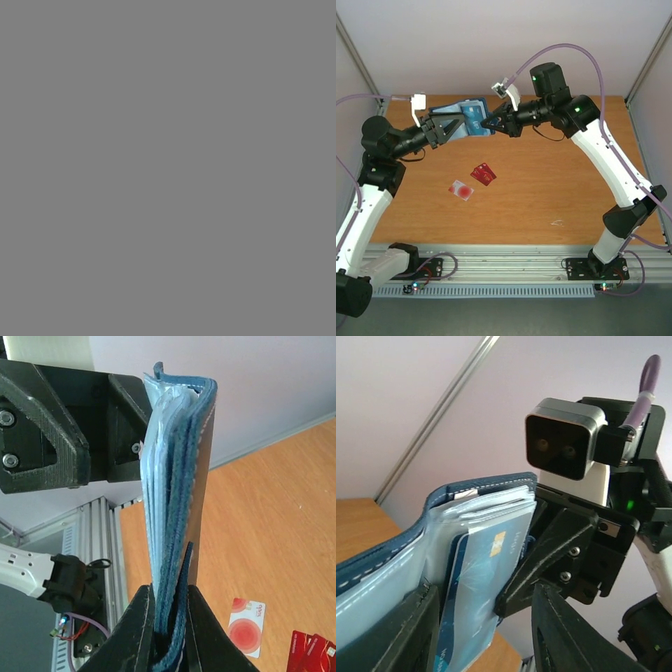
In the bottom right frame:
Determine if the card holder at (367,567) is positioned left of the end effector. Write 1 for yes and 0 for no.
1
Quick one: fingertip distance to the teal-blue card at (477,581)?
about 0.8 in
